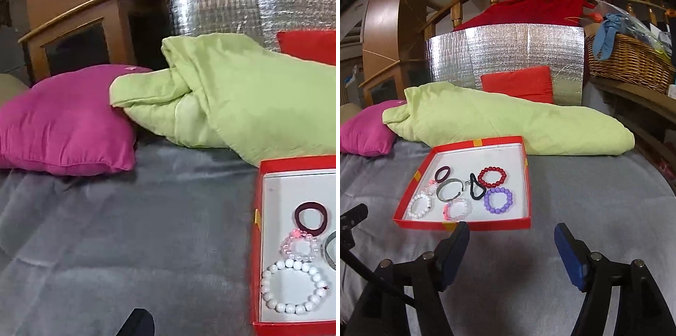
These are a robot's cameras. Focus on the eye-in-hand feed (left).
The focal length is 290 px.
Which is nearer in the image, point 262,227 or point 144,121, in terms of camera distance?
point 262,227

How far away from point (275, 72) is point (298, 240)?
0.265m

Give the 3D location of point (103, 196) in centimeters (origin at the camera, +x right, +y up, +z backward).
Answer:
(-12.3, -4.8, -53.3)

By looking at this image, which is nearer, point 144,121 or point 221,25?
point 144,121

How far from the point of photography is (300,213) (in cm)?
32.6

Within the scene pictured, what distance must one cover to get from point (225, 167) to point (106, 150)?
0.210 m

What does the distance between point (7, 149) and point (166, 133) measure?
325 mm

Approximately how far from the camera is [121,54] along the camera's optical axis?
0.864 metres

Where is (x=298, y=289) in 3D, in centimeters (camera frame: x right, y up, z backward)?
(12.2, -11.5, -23.5)

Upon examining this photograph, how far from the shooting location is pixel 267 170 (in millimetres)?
411

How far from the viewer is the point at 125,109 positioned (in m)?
0.517

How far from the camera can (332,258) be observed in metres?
0.250

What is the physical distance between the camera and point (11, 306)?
334 mm

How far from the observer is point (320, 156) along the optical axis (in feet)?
1.241

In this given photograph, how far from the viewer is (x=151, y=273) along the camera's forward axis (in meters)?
0.312

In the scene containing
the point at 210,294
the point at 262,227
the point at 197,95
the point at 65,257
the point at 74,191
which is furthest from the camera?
the point at 74,191

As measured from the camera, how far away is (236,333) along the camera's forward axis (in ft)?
0.710

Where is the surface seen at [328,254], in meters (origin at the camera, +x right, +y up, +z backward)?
(0.166, -0.087, -0.254)

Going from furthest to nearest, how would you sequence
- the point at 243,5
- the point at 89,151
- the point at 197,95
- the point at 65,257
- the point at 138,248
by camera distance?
the point at 243,5, the point at 89,151, the point at 197,95, the point at 65,257, the point at 138,248

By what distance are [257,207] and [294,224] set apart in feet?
0.165

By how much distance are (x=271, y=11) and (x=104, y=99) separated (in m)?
0.655

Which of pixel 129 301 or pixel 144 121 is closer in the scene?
pixel 129 301

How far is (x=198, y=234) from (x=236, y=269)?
3.22 inches
